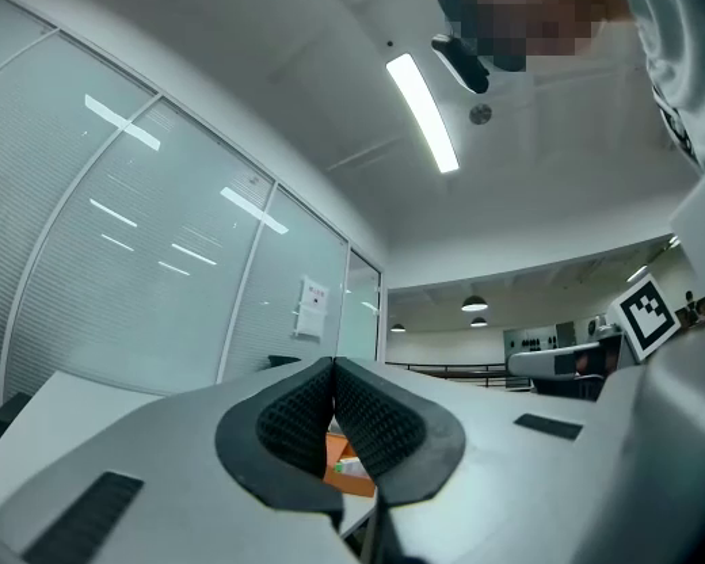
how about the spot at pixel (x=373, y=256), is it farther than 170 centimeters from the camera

yep

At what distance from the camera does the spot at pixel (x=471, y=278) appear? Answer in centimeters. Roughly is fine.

Roughly 290 centimeters.

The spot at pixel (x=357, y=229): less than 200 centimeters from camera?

nope

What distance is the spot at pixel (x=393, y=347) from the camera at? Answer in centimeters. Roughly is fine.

828 centimeters.

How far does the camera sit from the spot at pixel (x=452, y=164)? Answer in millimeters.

Close to 1910 millimeters.

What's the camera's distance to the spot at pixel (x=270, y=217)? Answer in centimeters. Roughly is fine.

I'd say 156 centimeters.

